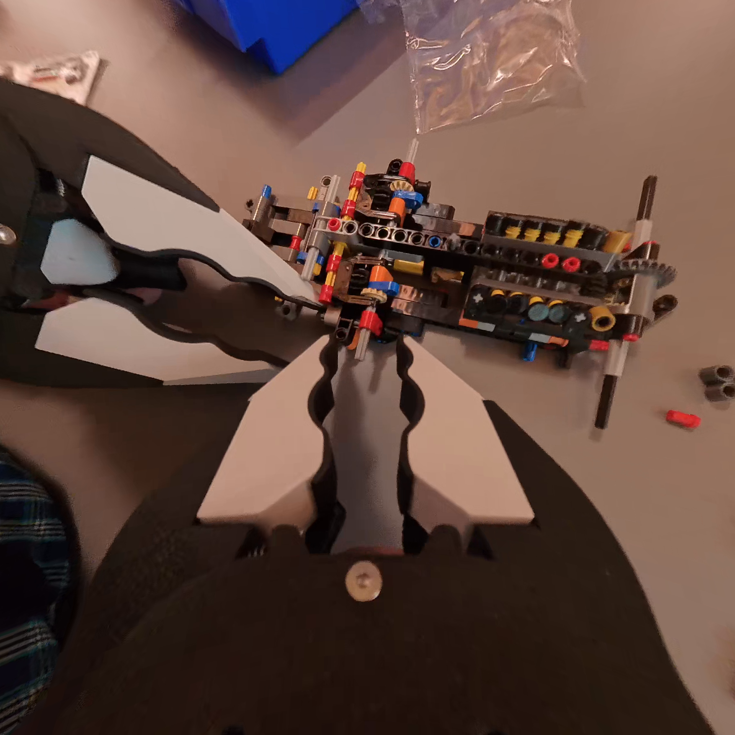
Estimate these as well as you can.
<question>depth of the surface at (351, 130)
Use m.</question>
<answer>0.201 metres from the camera.</answer>
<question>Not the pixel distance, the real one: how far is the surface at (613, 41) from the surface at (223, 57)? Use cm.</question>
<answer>Best guess: 26.3 centimetres.</answer>
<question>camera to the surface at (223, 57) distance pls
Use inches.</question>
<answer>9.2 inches.</answer>
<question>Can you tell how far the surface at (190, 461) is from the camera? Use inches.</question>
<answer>It's 2.9 inches away.</answer>
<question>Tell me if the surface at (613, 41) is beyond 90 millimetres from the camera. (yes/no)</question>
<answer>Yes</answer>
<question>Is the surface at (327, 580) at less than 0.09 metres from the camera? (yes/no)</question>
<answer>Yes</answer>
